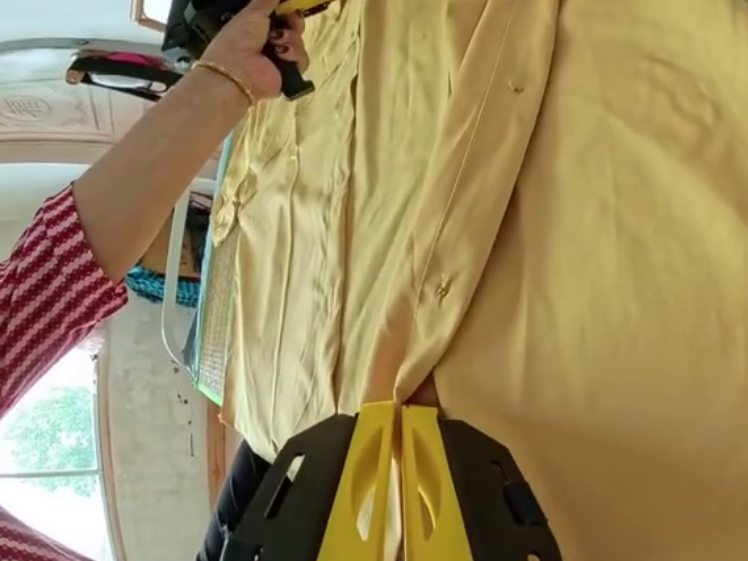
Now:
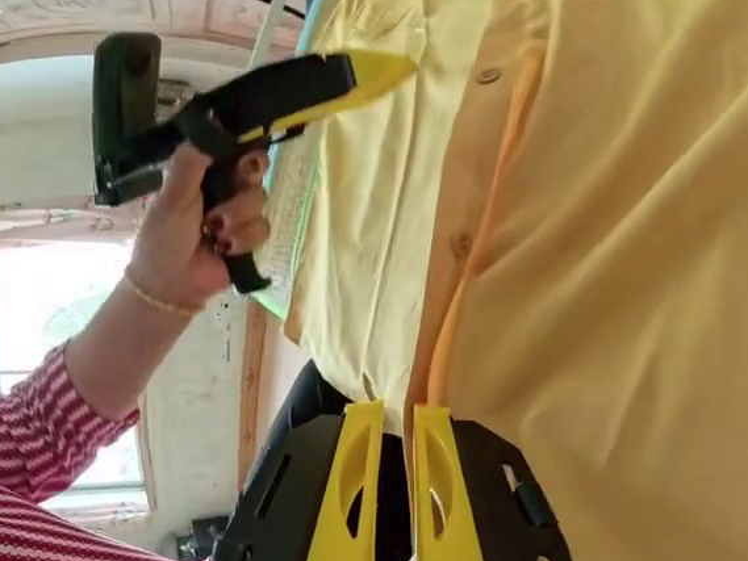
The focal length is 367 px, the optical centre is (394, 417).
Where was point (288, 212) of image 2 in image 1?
[220, 313]
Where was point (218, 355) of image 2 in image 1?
[183, 451]
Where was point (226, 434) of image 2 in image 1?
[198, 527]
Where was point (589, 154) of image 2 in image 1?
[377, 251]
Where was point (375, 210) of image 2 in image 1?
[271, 311]
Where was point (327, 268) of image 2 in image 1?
[244, 361]
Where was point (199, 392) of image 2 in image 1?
[167, 488]
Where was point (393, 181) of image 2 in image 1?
[280, 287]
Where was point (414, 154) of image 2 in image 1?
[291, 264]
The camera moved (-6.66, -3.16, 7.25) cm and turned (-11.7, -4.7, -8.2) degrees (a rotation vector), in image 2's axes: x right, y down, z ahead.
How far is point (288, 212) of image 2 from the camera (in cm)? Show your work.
In image 1: (220, 313)
Lens distortion: too large to triangulate
Depth: about 51.8 cm
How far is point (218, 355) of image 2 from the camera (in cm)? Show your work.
In image 1: (183, 451)
Lens distortion: too large to triangulate
Depth: about 265.8 cm
